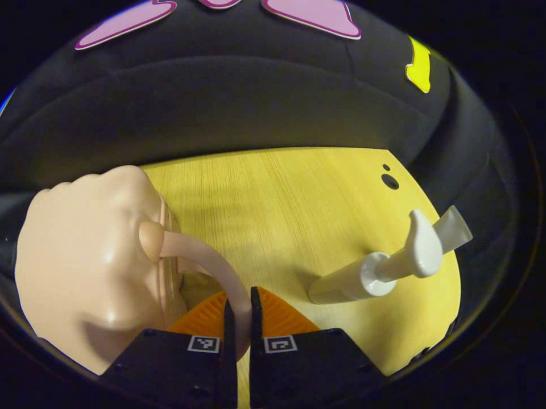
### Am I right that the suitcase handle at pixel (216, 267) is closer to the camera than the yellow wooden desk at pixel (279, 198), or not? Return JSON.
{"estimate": true}

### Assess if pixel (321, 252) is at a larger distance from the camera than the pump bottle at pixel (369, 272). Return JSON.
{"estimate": true}

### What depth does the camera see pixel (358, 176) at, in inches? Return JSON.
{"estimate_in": 14.9}

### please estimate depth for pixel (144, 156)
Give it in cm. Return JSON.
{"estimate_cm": 26.8}

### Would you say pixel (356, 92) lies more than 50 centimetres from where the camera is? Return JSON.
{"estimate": false}

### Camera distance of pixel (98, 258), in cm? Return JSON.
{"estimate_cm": 7.8}

